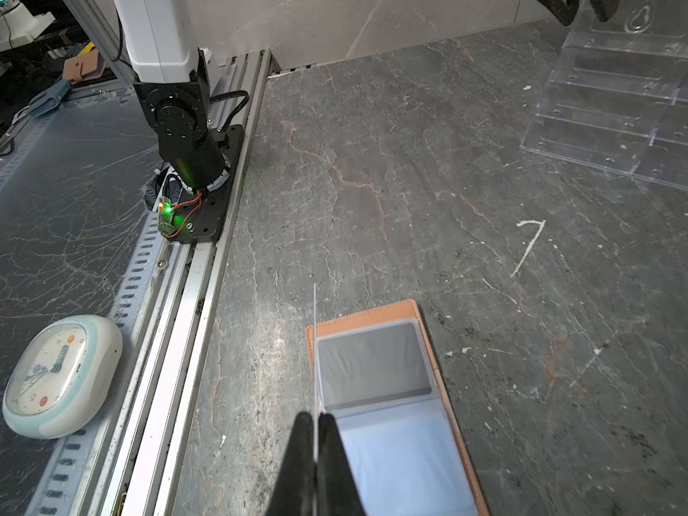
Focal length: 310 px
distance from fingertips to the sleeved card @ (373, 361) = 17.9 cm
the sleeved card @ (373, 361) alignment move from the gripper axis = 5.0 cm right, 11.0 cm down
